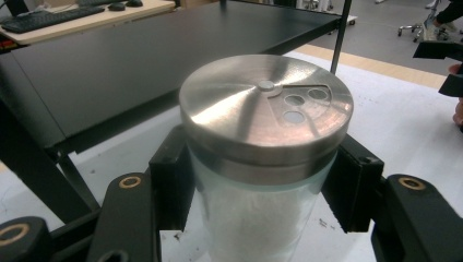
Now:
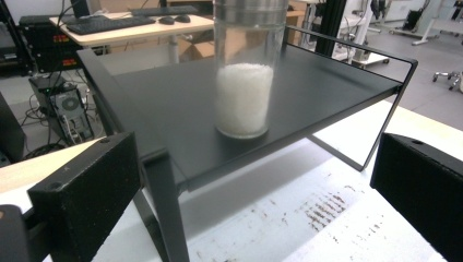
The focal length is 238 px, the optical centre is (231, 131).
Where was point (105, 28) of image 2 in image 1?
[48, 23]
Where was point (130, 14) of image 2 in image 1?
[75, 5]
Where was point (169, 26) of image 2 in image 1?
[120, 12]
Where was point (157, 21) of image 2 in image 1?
[107, 8]
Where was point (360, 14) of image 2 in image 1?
out of view
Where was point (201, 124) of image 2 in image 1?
[103, 81]
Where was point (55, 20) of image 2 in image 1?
out of view
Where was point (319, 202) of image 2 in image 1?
hidden
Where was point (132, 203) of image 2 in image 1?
hidden
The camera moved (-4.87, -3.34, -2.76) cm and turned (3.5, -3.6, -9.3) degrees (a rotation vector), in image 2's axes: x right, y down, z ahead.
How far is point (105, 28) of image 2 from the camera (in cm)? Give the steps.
Match in image 1: (48, 23)
Lens distortion: small
Corrected for the turn = (48, 23) rotated by (-3.5, 3.6, 9.3) degrees = (92, 19)
Parallax in x = 92 − 105 = -13 px
Pixels from centre = 92 − 231 = -139 px
Depth = (focal length × move right − pixels from centre × move ahead) ÷ parallax = (238 × (-4.87) − (-139) × (-2.76)) ÷ (-13) = (-1159.06 − 383.64) ÷ (-13) = -1542.7 ÷ (-13) = 118.7 cm
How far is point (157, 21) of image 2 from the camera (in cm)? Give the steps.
Match in image 1: (107, 8)
Lens distortion: small
Corrected for the turn = (107, 8) rotated by (-3.5, 3.6, 9.3) degrees = (148, 13)
Parallax in x = 148 − 157 = -9 px, too small to triangulate
Depth by eye ≈ 139.5 cm
